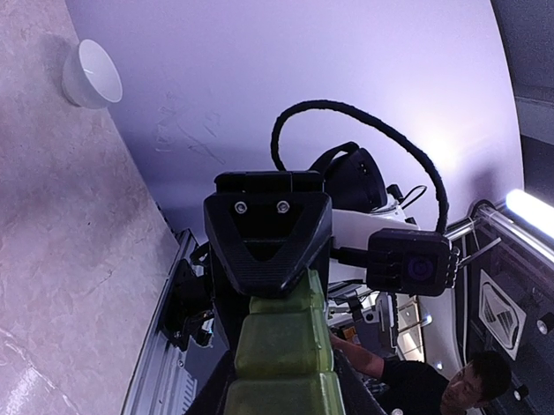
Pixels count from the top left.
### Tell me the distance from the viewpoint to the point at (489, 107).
The depth is 0.652 m.

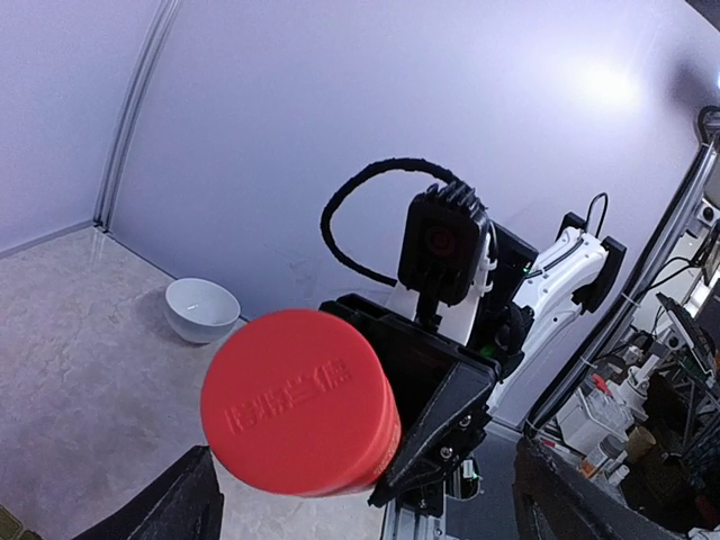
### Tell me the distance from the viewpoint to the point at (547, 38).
The depth is 0.526 m.

